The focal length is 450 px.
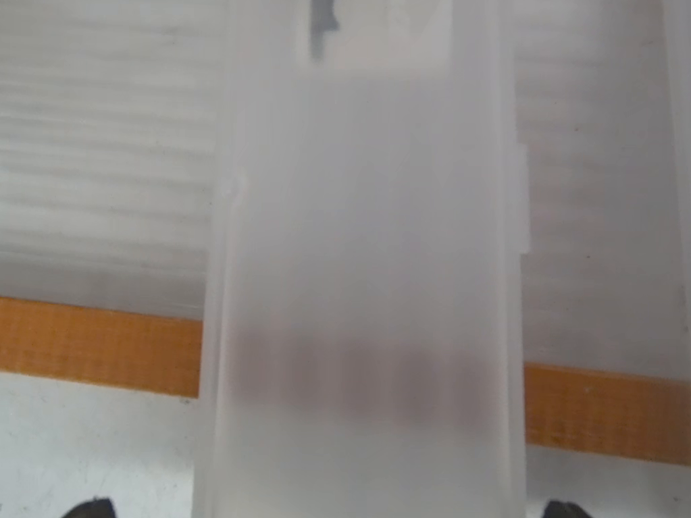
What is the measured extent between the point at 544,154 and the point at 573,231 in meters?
0.023

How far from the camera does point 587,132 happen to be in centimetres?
14.3

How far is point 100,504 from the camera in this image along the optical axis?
0.292 ft

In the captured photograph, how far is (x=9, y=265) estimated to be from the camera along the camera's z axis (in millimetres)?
148

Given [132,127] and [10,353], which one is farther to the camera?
[132,127]

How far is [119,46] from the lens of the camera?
0.504 ft

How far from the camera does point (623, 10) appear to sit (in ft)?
0.485

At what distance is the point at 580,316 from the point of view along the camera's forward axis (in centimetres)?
13.9

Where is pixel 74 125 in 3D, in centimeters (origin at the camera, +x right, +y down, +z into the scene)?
(-9.1, -4.2, 15.1)

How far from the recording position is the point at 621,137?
14.3 cm

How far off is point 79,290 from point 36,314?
2.1 cm

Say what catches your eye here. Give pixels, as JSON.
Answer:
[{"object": "clear pencil case", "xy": [363, 283]}]

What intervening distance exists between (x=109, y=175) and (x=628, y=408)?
6.57 inches

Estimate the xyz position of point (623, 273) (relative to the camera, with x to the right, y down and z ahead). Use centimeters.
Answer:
(8.3, 0.4, 13.9)

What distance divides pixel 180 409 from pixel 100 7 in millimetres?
131

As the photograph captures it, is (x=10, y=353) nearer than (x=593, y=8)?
Yes

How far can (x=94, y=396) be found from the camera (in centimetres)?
14.3
